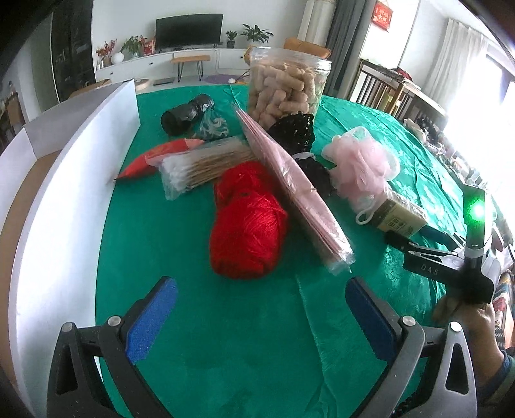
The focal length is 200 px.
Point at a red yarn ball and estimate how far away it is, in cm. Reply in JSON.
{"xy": [251, 222], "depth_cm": 14.7}
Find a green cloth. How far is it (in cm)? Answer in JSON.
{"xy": [277, 344], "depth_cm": 14.7}
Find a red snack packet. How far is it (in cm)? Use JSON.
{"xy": [138, 168], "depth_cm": 21.3}
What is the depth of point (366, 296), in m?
0.083
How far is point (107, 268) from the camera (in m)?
0.160
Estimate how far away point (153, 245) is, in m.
0.184
